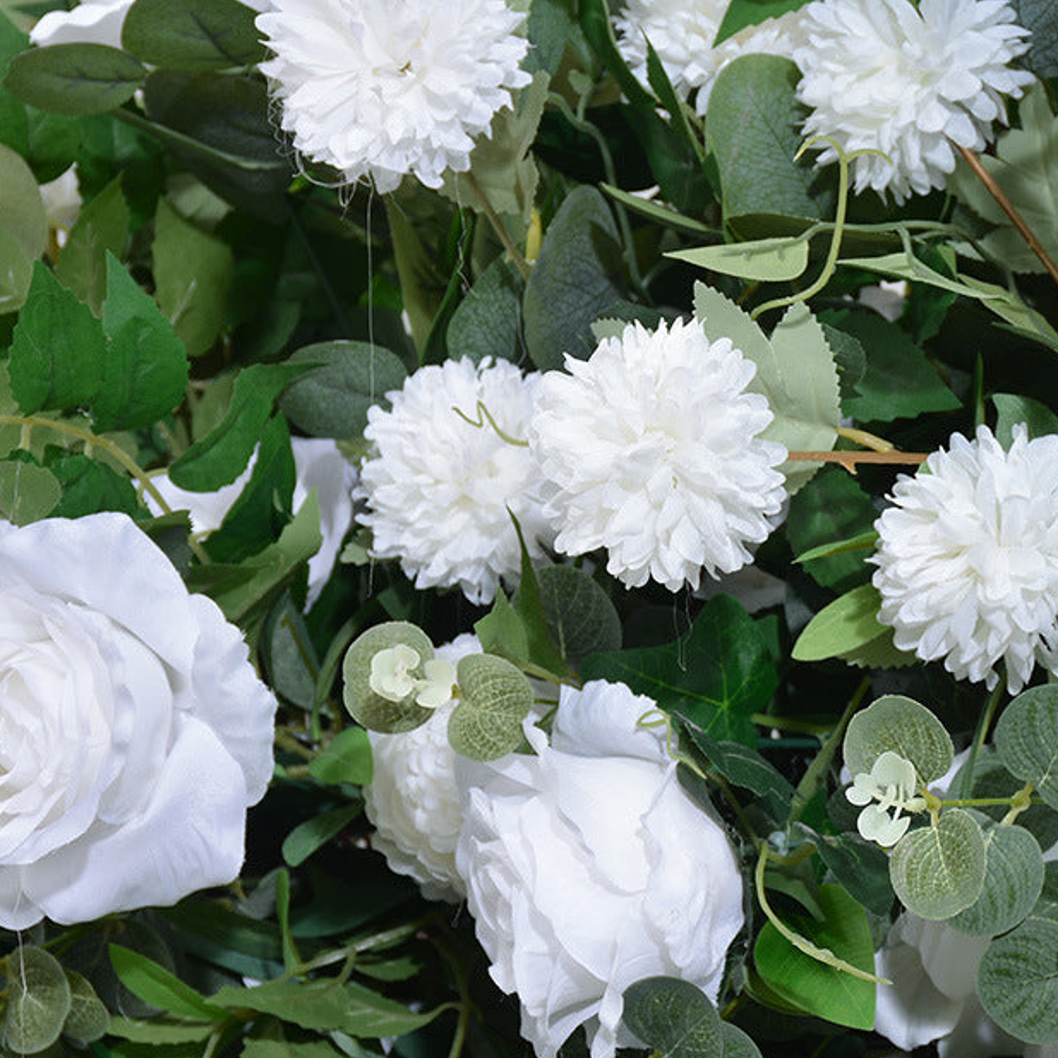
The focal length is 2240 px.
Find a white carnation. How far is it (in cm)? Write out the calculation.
Pixel: (659, 455)
Edges: (604, 342), (717, 571)
Apparent size = √((717 − 604)² + (571 − 342)²) = 255 px
Actual size ≈ 5.3 cm
Depth = focal length × actual size / apparent size = 2240 × 5.3 / 255 = 46.6 cm
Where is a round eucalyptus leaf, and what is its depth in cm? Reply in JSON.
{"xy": [1057, 745], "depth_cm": 46.8}
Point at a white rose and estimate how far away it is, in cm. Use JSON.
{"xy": [594, 871], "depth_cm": 46.8}
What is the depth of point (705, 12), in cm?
53.0
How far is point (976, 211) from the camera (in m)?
0.516
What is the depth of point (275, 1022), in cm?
53.4
